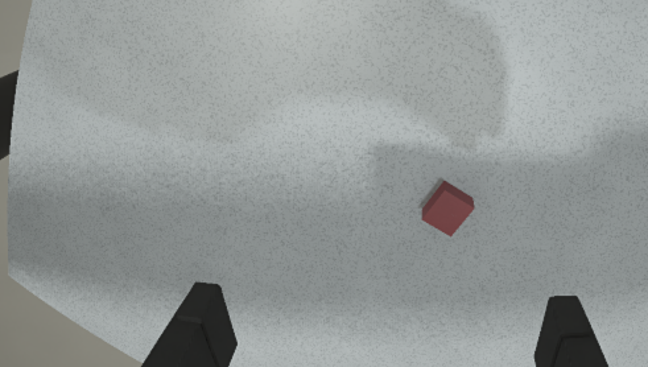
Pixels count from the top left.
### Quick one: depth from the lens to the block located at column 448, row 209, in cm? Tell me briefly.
Roughly 23.4 centimeters.

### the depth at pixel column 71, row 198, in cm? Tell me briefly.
Close to 30.1 centimeters.

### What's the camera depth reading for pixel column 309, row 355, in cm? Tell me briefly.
Around 32.0 centimeters.

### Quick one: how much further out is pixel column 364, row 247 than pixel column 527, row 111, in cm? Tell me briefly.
Approximately 5.5 centimeters.

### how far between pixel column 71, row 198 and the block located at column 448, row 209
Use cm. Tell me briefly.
They're about 25.0 centimeters apart.

